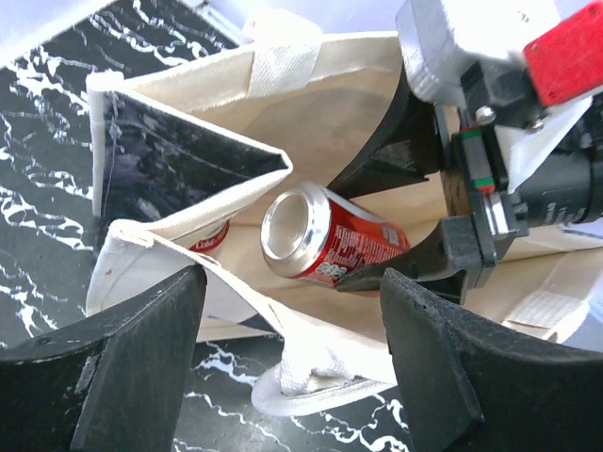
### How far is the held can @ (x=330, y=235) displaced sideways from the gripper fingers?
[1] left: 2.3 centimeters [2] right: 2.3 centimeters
[2] right: 2.3 centimeters

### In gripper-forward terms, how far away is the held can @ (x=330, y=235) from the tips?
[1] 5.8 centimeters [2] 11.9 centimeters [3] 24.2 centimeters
[1] 5.8 centimeters

